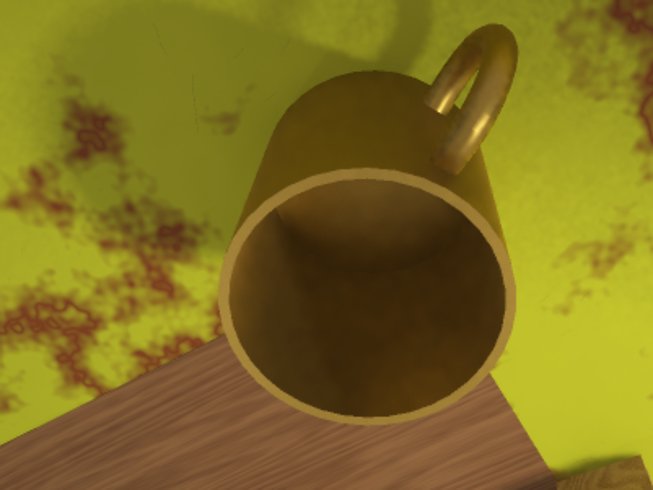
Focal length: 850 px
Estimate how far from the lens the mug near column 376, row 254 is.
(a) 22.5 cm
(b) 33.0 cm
(b)
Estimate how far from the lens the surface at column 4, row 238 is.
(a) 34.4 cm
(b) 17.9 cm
(a)
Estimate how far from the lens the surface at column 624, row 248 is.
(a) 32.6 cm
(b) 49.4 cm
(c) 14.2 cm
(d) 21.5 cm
(a)
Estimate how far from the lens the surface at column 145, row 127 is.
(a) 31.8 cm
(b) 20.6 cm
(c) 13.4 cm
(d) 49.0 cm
(a)
